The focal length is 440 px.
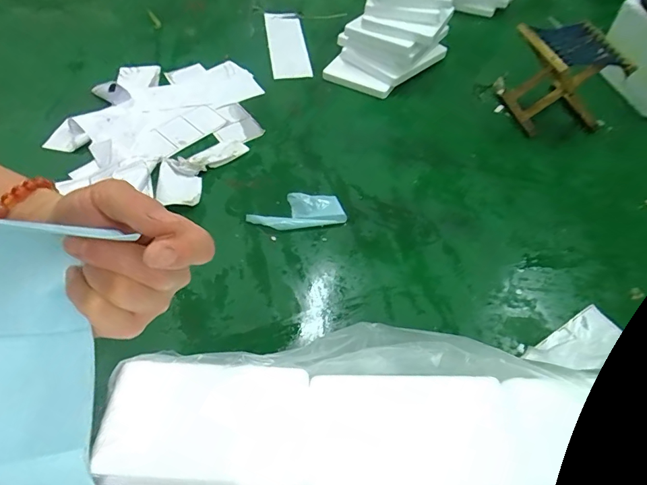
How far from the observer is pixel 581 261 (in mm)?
1132

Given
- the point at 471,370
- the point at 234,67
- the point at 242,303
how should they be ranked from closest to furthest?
1. the point at 471,370
2. the point at 242,303
3. the point at 234,67

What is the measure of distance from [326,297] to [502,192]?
63.2 cm

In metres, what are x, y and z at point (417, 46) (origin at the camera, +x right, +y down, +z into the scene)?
(0.304, -0.632, 1.418)

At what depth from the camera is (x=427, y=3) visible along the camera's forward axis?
139.0 centimetres

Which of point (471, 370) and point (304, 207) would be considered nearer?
point (471, 370)

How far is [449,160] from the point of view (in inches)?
52.45

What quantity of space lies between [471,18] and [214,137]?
1263 millimetres

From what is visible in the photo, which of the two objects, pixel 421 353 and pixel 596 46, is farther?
pixel 596 46

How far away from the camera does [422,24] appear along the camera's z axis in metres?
1.415

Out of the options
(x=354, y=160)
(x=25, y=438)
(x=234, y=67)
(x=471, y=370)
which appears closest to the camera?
(x=25, y=438)

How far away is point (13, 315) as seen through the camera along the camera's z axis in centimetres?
22.8

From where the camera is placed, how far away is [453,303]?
3.423 feet

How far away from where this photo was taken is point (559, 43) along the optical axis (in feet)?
4.395

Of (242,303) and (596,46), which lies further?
(596,46)

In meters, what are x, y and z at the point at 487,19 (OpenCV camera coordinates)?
(0.694, -0.940, 1.857)

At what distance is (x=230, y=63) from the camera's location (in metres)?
1.573

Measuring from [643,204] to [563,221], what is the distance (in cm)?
31.4

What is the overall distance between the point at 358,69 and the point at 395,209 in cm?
62.6

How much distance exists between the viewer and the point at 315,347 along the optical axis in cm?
64.6

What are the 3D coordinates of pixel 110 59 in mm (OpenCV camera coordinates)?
(-802, -686, 1642)

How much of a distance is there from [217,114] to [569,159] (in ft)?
3.700

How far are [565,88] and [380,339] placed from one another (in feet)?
3.792
